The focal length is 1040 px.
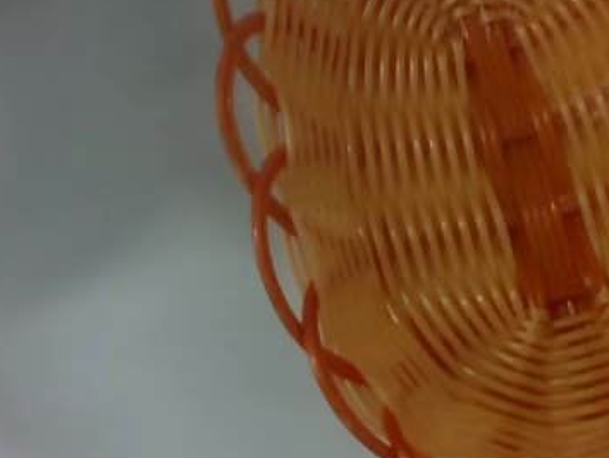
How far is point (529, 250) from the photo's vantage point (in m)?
0.23

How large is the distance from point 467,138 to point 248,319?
0.07 metres

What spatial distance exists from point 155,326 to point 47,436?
0.108ft

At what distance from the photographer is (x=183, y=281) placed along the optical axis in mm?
246

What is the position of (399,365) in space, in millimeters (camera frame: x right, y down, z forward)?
(19, 28, 211)

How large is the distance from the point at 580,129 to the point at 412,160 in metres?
0.04

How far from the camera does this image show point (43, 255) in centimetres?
25.4

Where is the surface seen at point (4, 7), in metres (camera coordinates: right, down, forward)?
(-0.076, -0.057, 0.281)

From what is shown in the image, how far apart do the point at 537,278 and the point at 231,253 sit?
2.82 inches

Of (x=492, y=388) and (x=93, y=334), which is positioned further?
(x=93, y=334)

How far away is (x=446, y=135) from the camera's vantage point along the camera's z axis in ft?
0.78

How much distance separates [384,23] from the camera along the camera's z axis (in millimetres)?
247

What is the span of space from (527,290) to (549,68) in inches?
2.17

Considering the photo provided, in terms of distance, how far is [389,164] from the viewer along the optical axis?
0.763ft

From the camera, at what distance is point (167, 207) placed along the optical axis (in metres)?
0.25

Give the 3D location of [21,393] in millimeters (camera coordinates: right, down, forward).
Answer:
(-63, 37, 243)

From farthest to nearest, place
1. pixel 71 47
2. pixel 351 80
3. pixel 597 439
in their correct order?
pixel 71 47
pixel 351 80
pixel 597 439

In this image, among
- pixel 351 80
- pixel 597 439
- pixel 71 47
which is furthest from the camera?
pixel 71 47

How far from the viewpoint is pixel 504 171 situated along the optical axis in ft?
0.77

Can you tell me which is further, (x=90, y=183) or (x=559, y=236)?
(x=90, y=183)

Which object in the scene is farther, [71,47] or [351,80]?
[71,47]

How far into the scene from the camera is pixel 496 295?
0.732 feet

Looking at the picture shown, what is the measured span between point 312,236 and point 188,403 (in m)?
0.05
